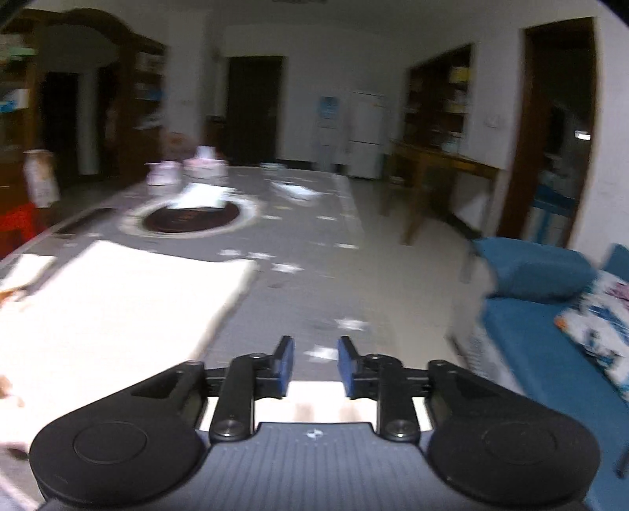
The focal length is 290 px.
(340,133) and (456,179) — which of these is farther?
(340,133)

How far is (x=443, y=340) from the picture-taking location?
1.275 meters

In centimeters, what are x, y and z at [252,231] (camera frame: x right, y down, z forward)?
(-10.8, -7.1, 49.7)

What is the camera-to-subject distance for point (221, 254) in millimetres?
409

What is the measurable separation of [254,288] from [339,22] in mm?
5134

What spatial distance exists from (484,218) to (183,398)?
2639 mm

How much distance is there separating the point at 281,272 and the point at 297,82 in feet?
15.662

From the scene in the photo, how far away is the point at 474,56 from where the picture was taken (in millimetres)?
1964

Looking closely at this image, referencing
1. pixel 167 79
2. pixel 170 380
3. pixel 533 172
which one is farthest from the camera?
pixel 167 79

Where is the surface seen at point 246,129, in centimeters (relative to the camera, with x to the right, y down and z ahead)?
(-112.9, -236.8, 436.5)

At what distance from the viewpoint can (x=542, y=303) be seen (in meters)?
0.918

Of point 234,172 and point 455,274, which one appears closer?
point 234,172

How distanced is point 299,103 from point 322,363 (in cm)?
487.2

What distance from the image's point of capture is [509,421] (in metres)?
0.049

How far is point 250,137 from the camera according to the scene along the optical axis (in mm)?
4430

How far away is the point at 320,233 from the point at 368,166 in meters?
4.254

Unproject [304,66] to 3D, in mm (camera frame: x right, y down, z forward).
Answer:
(-150, -3330, 3883)

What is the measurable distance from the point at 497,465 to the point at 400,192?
13.608ft

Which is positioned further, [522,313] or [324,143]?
[324,143]

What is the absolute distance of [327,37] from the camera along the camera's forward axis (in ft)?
11.835

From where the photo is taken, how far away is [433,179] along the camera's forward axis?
305.1 centimetres

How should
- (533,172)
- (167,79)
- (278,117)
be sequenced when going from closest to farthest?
(533,172), (167,79), (278,117)

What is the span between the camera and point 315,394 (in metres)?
0.217
